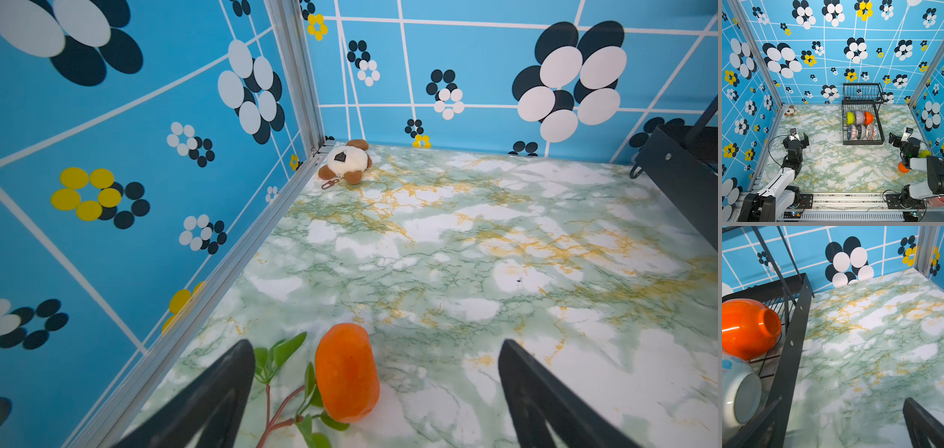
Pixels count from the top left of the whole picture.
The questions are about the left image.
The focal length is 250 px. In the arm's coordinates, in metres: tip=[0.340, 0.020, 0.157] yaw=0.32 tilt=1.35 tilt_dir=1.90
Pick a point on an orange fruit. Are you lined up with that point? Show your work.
Orange fruit: at (345, 372)
Going straight down, the gripper lands at: (381, 445)
Gap right in the picture ≈ -0.023 m
Gap up in the picture ≈ 0.029 m
Picture right, in the arm's axes = (cos(yaw), sin(yaw)) = (cos(0.32), sin(0.32)) = (0.949, 0.315)
Picture up, in the arm's axes = (-sin(yaw), cos(yaw)) = (-0.315, 0.949)
Move = gap right · picture right + gap up · picture up = -0.023 · (0.949, 0.315) + 0.029 · (-0.315, 0.949) = (-0.031, 0.020) m
New position = tip + move = (0.340, 0.020) + (-0.031, 0.020) = (0.309, 0.040) m
Distance to move = √((-0.031)² + 0.020²) = 0.037 m
Lined up (within 0.02 m)? 0.037 ≥ 0.02, so no
